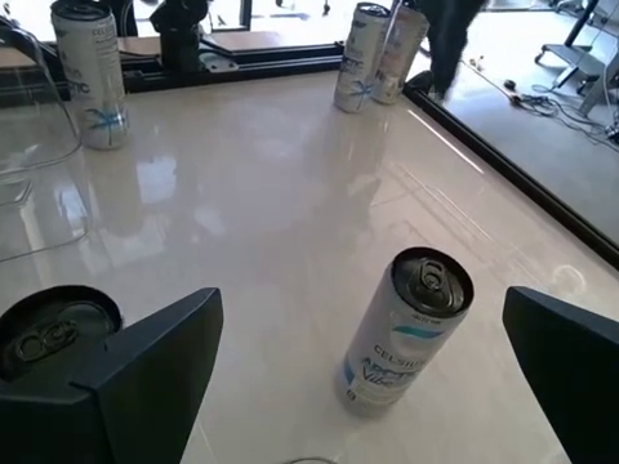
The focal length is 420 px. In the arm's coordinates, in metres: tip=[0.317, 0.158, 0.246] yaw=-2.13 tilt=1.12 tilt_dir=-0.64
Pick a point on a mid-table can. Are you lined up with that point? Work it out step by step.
Mid-table can: at (412, 329)
Where the gripper would land if lowered vertically: below the picture
Offset right in the picture ≈ 0.060 m
Offset up in the picture ≈ 0.070 m
Picture right, in the arm's axes = (cos(yaw), sin(yaw)) = (cos(-2.13), sin(-2.13)) = (-0.531, -0.848)
Picture up, in the arm's axes = (-sin(yaw), cos(yaw)) = (0.848, -0.531)
Move = offset right * picture right + offset up * picture up = 0.060 * (-0.531, -0.848) + 0.070 * (0.848, -0.531) = (0.028, -0.088) m
Target = tip + move = (0.317, 0.158) + (0.028, -0.088) = (0.345, 0.070) m
Distance to move = sqrt(0.028^2 + (-0.088)^2) = 0.092 m
Lined up (within 0.02 m)? 0.092 >= 0.02, so no
